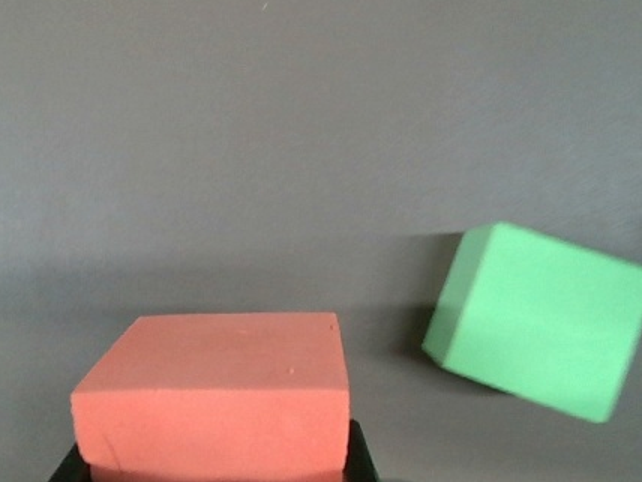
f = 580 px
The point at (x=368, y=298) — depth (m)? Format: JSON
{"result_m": 0.284}
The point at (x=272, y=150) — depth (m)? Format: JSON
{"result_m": 0.288}
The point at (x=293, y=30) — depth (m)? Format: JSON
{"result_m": 0.289}
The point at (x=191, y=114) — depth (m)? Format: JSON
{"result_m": 0.291}
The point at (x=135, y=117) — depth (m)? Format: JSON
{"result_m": 0.292}
